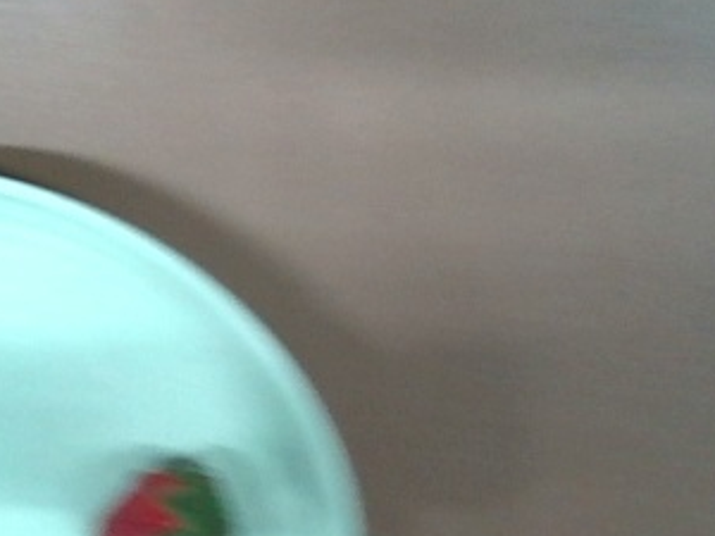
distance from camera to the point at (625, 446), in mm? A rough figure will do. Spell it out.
Two hundred forty-one millimetres
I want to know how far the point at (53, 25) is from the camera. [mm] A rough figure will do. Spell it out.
One hundred ninety-eight millimetres
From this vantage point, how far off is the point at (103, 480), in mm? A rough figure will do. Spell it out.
Two hundred twenty-eight millimetres
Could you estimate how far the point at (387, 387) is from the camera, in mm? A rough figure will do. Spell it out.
Two hundred thirty millimetres
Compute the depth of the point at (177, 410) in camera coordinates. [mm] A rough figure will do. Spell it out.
Two hundred twenty-three millimetres
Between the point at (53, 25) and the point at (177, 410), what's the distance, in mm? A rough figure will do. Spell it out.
Ninety-four millimetres
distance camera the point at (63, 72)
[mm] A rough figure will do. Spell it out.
Two hundred one millimetres
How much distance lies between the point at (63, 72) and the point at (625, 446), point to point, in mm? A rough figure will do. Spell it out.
One hundred sixty-five millimetres
